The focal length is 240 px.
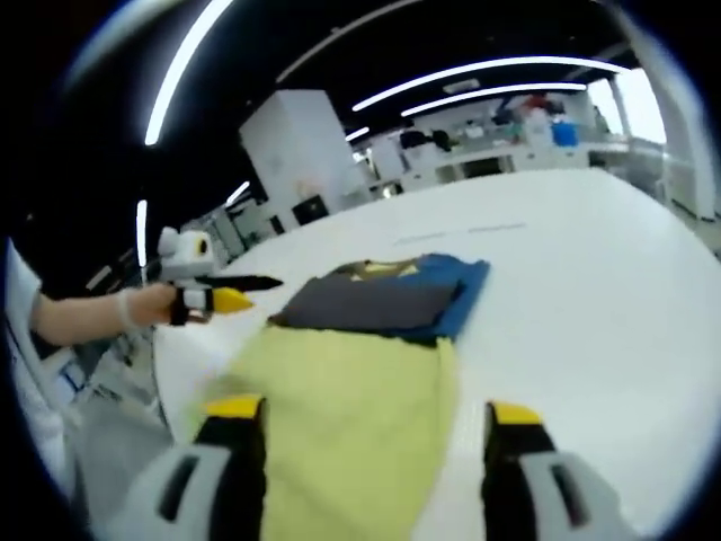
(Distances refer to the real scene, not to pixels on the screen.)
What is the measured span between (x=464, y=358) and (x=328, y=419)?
0.455ft

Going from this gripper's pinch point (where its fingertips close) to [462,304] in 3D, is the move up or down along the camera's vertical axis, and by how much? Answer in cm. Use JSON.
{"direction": "up", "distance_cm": 4.1}

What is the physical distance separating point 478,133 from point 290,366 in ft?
19.940

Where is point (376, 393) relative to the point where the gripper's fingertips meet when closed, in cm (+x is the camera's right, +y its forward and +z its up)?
(-0.6, 7.6, -3.9)

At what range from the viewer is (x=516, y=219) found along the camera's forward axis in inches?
15.77

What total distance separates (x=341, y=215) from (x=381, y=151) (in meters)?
1.499

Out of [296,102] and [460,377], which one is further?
[296,102]

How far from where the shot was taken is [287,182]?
2747mm

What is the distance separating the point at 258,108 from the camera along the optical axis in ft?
7.371

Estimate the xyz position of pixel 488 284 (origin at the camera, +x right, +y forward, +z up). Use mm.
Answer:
(149, 275, 9)

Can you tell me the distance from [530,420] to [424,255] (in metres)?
0.344

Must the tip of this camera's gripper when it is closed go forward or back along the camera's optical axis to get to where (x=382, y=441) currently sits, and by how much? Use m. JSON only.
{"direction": "forward", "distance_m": 0.032}

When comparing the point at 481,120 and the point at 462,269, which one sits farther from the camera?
the point at 481,120

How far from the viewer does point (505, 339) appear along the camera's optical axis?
0.197 meters

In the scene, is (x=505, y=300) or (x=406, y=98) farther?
(x=406, y=98)

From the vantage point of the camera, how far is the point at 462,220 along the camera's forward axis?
19.68 inches

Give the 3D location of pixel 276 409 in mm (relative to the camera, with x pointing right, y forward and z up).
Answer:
(-106, 227, -132)

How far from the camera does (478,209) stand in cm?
52.5

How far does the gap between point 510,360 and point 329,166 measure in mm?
3135

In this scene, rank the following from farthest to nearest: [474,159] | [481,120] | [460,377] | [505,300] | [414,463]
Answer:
[481,120] > [474,159] > [505,300] > [460,377] > [414,463]

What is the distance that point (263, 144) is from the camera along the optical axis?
255.9 centimetres

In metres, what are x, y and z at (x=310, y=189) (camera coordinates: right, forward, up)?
(-0.754, 2.689, 1.265)

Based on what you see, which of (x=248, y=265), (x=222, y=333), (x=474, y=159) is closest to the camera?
(x=222, y=333)

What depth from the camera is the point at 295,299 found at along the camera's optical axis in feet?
1.467

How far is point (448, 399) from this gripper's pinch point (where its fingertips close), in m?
0.072

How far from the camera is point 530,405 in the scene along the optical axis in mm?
133

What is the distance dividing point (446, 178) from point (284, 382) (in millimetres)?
2612
